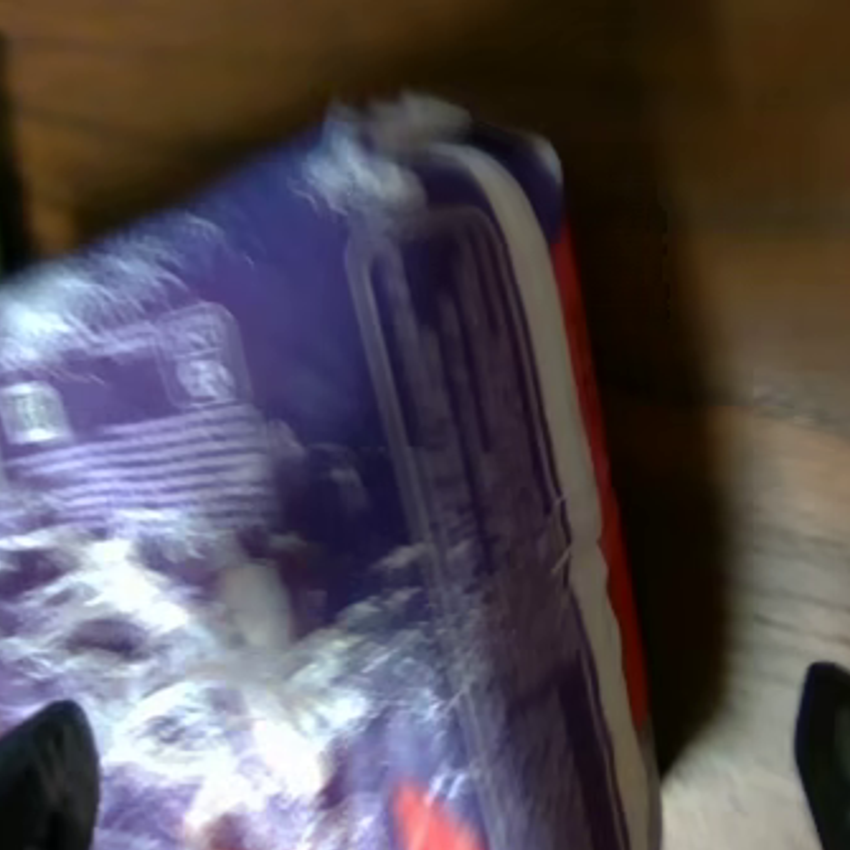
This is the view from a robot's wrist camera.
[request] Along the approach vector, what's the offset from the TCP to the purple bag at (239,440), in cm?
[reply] 2.6 cm
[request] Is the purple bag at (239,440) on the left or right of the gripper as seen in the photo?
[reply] left
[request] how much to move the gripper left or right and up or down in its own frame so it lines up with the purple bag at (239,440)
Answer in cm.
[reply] left: 2.3 cm, up: 2.8 cm
